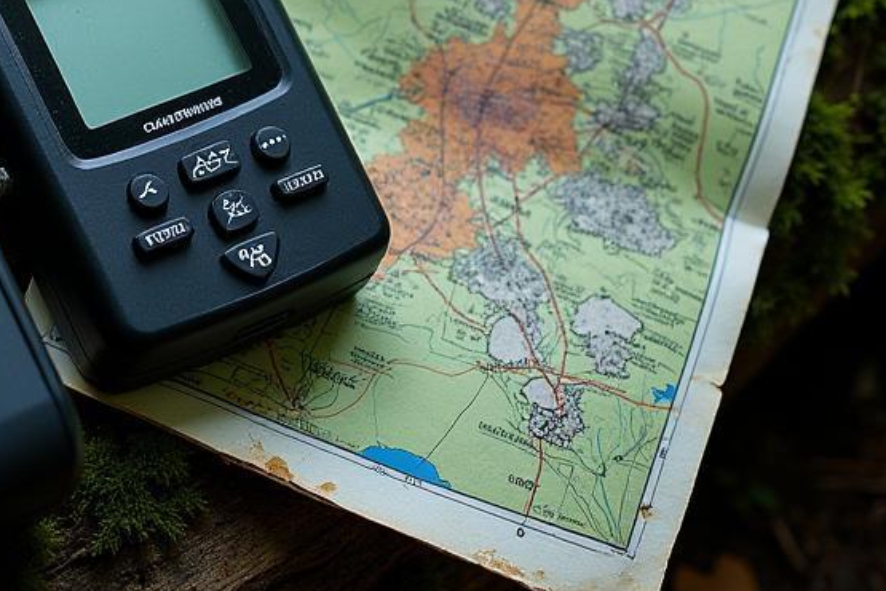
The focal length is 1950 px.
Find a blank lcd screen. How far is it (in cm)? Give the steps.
Position in the image: (133, 26)
Edges: (34, 19), (237, 32)
Size in pixels = sqrt((237 - 34)^2 + (32 - 19)^2) = 203 px
Actual size: about 4.5 cm
Distance from the camera = focal length * actual size / size in pixels = 1950 * 4.5 / 203 = 43.2 cm
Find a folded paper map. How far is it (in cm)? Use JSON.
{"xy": [513, 130], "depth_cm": 48.2}
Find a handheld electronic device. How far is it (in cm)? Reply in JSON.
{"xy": [107, 31], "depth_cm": 43.2}
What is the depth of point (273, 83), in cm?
43.5
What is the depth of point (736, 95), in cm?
49.0
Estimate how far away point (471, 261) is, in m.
0.459
